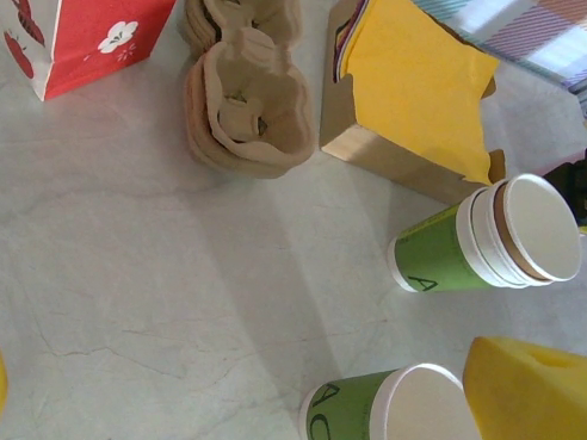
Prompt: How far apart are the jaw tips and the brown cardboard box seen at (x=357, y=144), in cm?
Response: 40.2

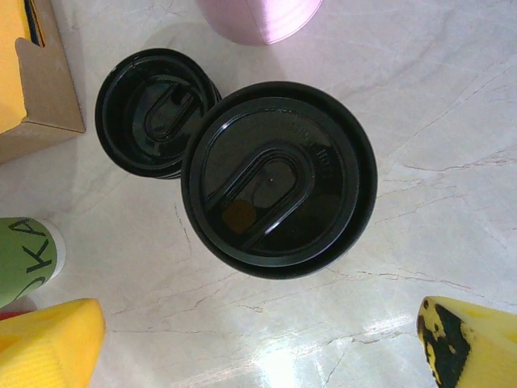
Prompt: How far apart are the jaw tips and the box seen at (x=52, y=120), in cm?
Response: 24.2

